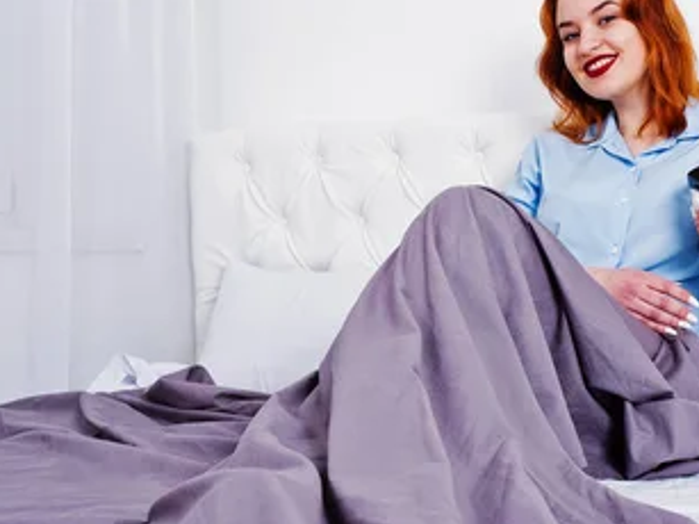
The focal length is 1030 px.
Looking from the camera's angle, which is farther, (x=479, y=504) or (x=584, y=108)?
(x=584, y=108)

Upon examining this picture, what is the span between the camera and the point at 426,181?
1.91 m

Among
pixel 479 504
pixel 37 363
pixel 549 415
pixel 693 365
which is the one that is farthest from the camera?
pixel 37 363

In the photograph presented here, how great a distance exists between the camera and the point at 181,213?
2.18m

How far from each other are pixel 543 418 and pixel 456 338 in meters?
0.11

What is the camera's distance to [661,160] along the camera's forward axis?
5.39ft

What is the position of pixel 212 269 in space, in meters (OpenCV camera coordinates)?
(-0.28, 0.02, 2.11)

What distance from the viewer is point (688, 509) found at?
0.96m

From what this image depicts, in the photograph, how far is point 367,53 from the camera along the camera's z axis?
216cm

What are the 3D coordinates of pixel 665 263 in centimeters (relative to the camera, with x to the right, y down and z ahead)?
(49, 0, 158)

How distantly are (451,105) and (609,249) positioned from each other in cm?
58

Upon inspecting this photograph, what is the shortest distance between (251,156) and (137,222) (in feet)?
0.86

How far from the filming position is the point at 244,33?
228cm

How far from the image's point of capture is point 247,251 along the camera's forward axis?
2088 millimetres

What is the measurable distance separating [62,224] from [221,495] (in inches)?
48.8

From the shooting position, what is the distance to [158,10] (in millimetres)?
2099

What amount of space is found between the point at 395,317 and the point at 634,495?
30 cm

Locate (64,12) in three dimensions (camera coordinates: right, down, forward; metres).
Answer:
(-0.49, -0.43, 1.81)

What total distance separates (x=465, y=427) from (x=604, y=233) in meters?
0.82

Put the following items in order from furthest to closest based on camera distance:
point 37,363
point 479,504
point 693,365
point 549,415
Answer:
1. point 37,363
2. point 693,365
3. point 549,415
4. point 479,504

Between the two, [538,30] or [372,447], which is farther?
[538,30]

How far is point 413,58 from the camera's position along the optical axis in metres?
2.11

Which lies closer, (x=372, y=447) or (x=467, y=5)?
(x=372, y=447)
